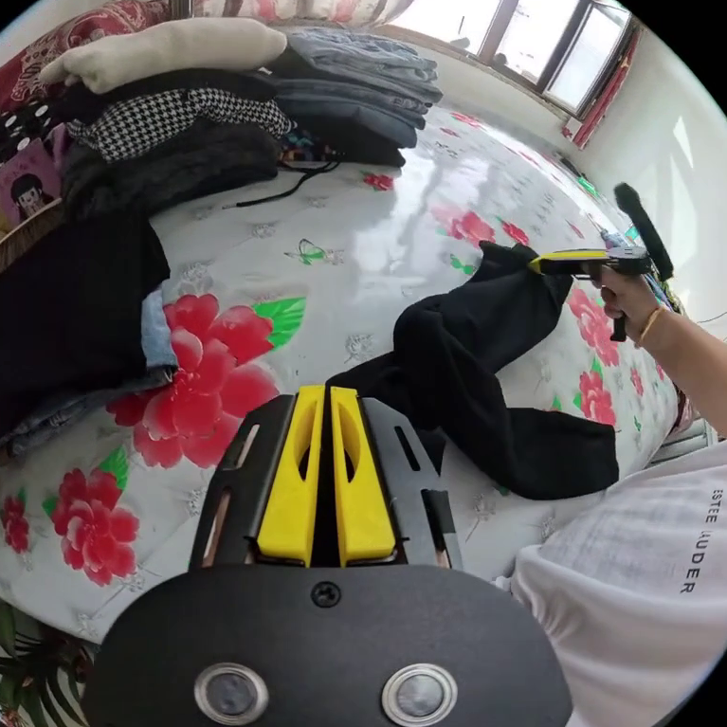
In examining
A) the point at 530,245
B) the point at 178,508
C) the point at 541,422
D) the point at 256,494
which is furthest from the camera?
the point at 530,245

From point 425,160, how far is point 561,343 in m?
0.56

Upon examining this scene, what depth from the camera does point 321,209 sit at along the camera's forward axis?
39.8 cm

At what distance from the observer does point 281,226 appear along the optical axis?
1.187 ft

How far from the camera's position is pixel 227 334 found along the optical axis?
272mm

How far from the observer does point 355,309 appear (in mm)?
327

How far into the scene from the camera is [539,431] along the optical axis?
0.32 meters

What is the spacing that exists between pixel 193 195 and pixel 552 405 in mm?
664

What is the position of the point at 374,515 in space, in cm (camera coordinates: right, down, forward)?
(0.4, 4.1, 6.5)

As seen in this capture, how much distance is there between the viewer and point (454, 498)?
0.26m

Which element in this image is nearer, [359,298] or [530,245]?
[359,298]

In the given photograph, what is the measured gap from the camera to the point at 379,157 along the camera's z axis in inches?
19.67

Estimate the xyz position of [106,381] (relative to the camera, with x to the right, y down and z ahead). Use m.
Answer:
(-0.216, 0.010, 0.158)

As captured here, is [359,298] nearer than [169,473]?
No

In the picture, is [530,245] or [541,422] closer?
[541,422]

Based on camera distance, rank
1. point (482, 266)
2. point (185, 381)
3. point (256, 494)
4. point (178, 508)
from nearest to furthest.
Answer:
1. point (256, 494)
2. point (178, 508)
3. point (185, 381)
4. point (482, 266)

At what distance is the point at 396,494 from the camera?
0.235 feet

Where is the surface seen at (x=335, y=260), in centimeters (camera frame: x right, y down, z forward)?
(-3.7, -14.3, 35.4)

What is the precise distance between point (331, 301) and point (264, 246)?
0.426 feet

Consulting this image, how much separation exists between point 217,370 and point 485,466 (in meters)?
0.31

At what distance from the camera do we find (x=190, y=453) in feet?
0.70

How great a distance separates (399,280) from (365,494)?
33.7cm

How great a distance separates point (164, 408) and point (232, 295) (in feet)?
0.51
